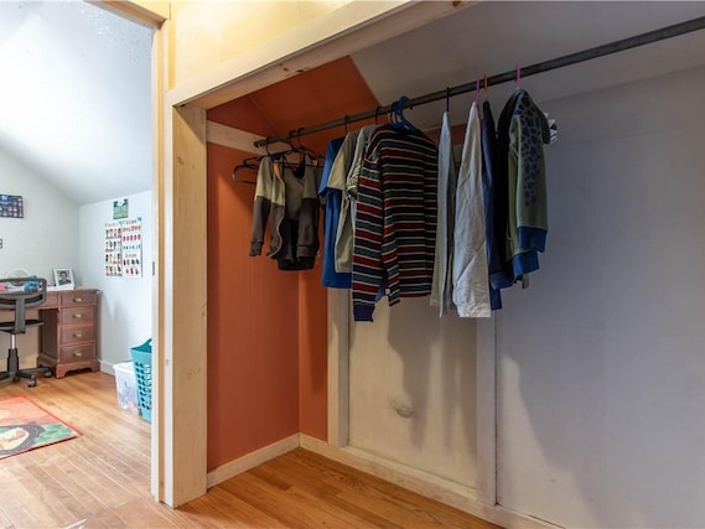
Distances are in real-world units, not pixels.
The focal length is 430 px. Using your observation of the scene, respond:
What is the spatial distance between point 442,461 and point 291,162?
1.70 metres

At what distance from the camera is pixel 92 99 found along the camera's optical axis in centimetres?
291

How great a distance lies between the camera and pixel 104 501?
6.56 ft

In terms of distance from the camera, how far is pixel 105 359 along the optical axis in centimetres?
431

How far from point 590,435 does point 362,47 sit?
160cm

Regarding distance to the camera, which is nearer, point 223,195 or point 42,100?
point 223,195

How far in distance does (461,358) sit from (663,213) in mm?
964

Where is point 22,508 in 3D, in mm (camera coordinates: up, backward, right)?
(-1082, -1962, -1459)

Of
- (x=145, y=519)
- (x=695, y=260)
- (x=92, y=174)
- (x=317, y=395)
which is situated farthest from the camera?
(x=92, y=174)

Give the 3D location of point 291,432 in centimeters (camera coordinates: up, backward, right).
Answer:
(-97, -251, -35)

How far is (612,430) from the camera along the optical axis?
1537 millimetres

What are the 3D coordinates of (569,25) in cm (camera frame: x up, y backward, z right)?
(80, -142, 73)

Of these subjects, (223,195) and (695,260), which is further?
(223,195)

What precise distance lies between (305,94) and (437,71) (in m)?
0.71

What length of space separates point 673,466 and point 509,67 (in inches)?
59.9

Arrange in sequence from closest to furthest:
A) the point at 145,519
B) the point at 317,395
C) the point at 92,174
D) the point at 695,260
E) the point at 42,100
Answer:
1. the point at 695,260
2. the point at 145,519
3. the point at 317,395
4. the point at 42,100
5. the point at 92,174

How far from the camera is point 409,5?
1.16 metres

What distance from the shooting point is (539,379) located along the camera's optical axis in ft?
5.56

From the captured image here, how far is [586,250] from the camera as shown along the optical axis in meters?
1.59

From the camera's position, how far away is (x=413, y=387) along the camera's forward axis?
2.11 meters

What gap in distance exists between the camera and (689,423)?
55.1 inches

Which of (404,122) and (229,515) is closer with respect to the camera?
(404,122)

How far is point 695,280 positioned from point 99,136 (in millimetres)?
3723
